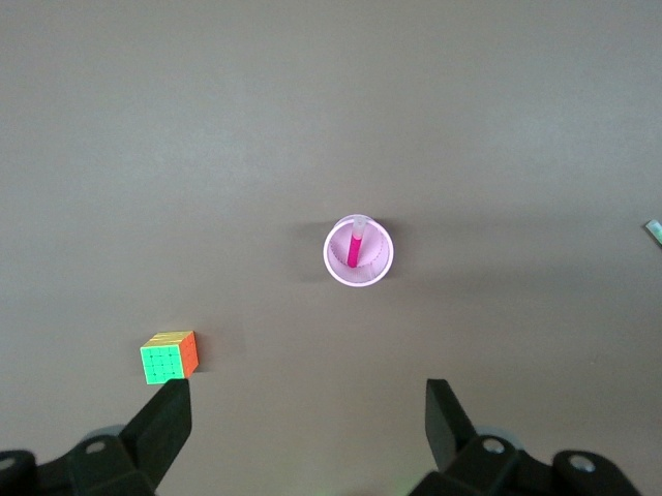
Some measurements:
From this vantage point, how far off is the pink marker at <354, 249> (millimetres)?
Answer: roughly 566 mm
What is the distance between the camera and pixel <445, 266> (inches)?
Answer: roughly 24.4 in
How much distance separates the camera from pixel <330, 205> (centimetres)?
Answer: roughly 60.9 cm
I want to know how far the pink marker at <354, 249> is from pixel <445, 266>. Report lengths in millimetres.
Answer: roughly 155 mm
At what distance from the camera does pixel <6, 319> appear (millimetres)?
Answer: roughly 667 mm
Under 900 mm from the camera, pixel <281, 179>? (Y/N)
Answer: Y
